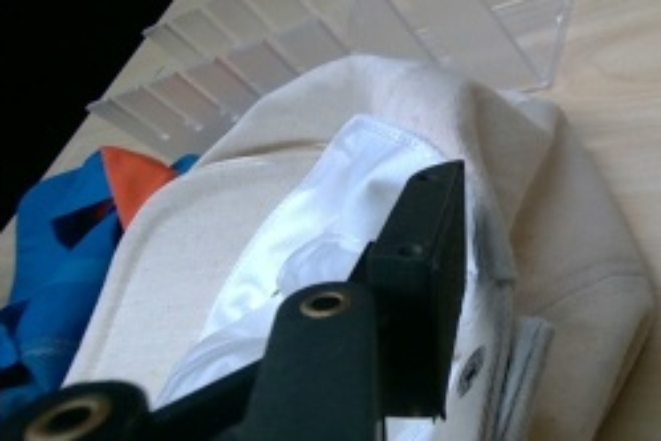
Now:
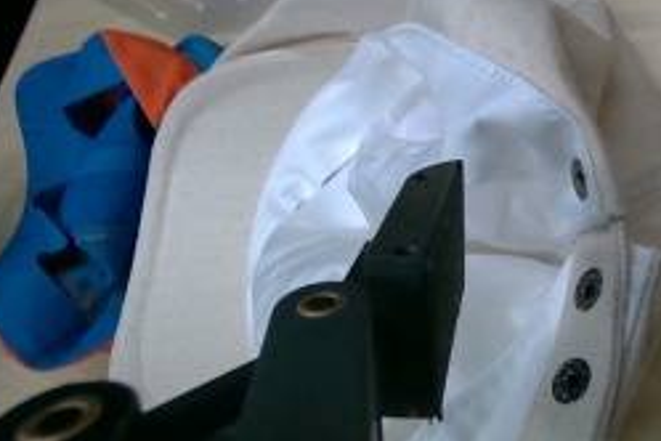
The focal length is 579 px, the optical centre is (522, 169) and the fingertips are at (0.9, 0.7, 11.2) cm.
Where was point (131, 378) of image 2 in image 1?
out of view
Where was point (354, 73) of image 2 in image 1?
[316, 178]
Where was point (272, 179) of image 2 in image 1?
[225, 289]
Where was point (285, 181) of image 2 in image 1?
[237, 292]
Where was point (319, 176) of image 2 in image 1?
[271, 286]
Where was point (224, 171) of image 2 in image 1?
[179, 280]
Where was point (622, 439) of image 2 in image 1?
out of view
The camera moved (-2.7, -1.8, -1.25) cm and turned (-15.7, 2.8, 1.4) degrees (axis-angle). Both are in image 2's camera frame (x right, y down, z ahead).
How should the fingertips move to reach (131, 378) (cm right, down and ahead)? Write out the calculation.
Same point in image 1: out of view, so can't triangulate
Depth ≈ 24.4 cm
Right of the camera ≈ -16.7 cm
Down from the camera ≈ 8.9 cm
From the fingertips = (right, down, depth) − fingertips = (-16.7, 8.9, 24.4) − (0.9, 0.7, 11.2) = (-17.6, 8.2, 13.2) cm
Between the fingers? no
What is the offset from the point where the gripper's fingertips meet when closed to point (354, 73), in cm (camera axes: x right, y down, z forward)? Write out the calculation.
Same point in image 1: (316, 178)
Lens distortion: small
Without the rotation = (316, 178) rotated by (15.7, -2.8, -1.4) degrees = (274, 20)
Disparity in x = 274 − 354 = -80 px
Pixels from centre = 274 − 522 = -248 px
Depth = (focal length × move right − pixels from centre × move ahead) ÷ disparity = (579 × (-2.7) − (-248) × (-1.25)) ÷ (-80) = (-1563.3 − 310) ÷ (-80) = -1873.3 ÷ (-80) = 23.4 cm
Right of the camera = (x − centre x) × depth ÷ focal length = (354 − 522) × 23.4 ÷ 579 = -6.8 cm
Down from the camera = (y − centre y) × depth ÷ focal length = (73 − 169) × 23.4 ÷ 579 = -3.9 cm
From the fingertips = (right, down, depth) − fingertips = (-6.8, -3.9, 23.4) − (0.9, 0.7, 11.2) = (-7.7, -4.6, 12.2) cm
Between the fingers? no
